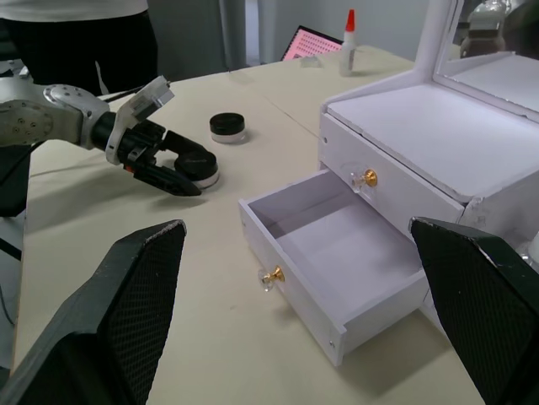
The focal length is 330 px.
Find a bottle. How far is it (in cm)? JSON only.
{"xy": [349, 45], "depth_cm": 69.4}
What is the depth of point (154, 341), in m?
0.076
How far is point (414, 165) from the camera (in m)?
0.225
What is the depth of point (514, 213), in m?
0.226
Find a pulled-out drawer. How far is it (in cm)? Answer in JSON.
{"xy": [350, 270], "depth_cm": 30.1}
